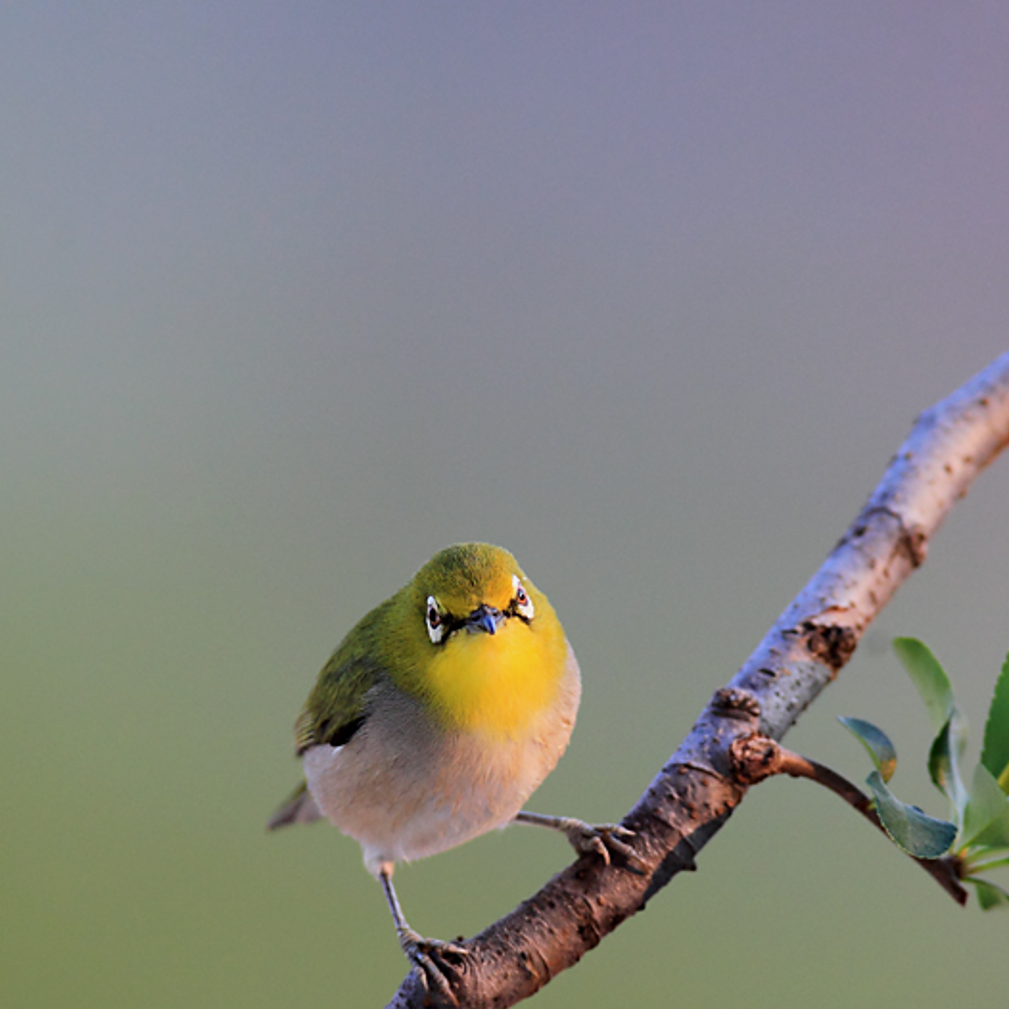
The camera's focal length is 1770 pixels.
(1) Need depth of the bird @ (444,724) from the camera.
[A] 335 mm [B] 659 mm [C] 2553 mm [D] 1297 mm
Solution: [A]
